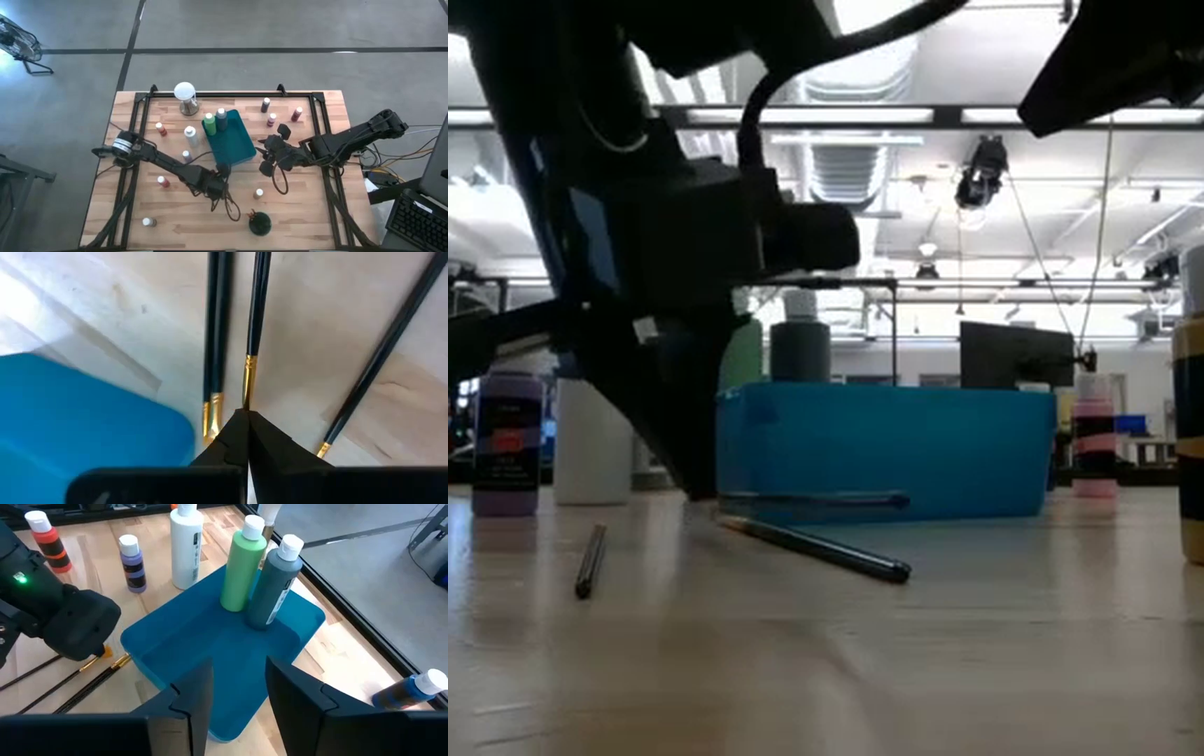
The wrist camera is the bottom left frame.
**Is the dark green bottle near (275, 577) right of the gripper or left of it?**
Right.

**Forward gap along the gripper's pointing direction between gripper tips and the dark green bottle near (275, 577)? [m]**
0.216 metres.

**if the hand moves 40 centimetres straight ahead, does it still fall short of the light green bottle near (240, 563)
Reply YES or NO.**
NO.

